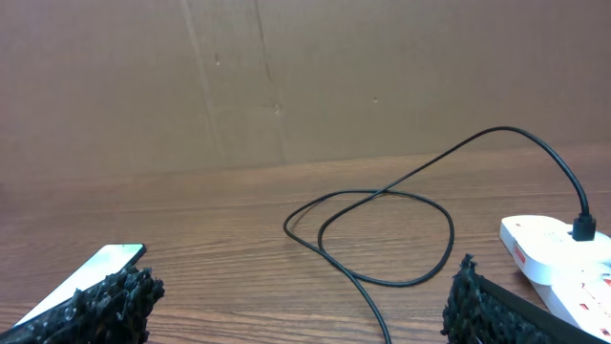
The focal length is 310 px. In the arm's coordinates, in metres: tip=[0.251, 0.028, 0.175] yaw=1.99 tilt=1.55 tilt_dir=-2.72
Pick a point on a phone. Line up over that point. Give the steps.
Phone: at (115, 256)
Where the gripper would land: below the picture
Offset right in the picture: about -0.298 m
Offset up in the picture: about 0.271 m
Picture right, in the arm's axes = (cos(yaw), sin(yaw)) = (cos(1.99), sin(1.99)) = (-0.407, 0.913)
Picture up, in the arm's axes = (-sin(yaw), cos(yaw)) = (-0.913, -0.407)
Move = offset right * picture right + offset up * picture up = -0.298 * (-0.407, 0.913) + 0.271 * (-0.913, -0.407) = (-0.126, -0.382) m
Goal = tip + move = (0.251, 0.028) + (-0.126, -0.382) = (0.125, -0.354) m
Distance to move = sqrt((-0.126)^2 + (-0.382)^2) = 0.402 m
Already lined up (within 0.02 m)? 0.402 >= 0.02, so no
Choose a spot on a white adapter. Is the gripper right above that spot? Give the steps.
White adapter: at (565, 264)
Where the gripper would land: below the picture
Offset right in the picture: about 0.199 m
Offset up in the picture: about 0.127 m
Picture right, in the arm's axes = (cos(yaw), sin(yaw)) = (cos(1.99), sin(1.99)) = (-0.407, 0.913)
Picture up, in the arm's axes = (-sin(yaw), cos(yaw)) = (-0.913, -0.407)
Move = offset right * picture right + offset up * picture up = 0.199 * (-0.407, 0.913) + 0.127 * (-0.913, -0.407) = (-0.197, 0.130) m
Goal = tip + move = (0.251, 0.028) + (-0.197, 0.130) = (0.054, 0.158) m
Distance to move = sqrt((-0.197)^2 + 0.130^2) = 0.236 m
Lined up (within 0.02 m)? 0.236 >= 0.02, so no
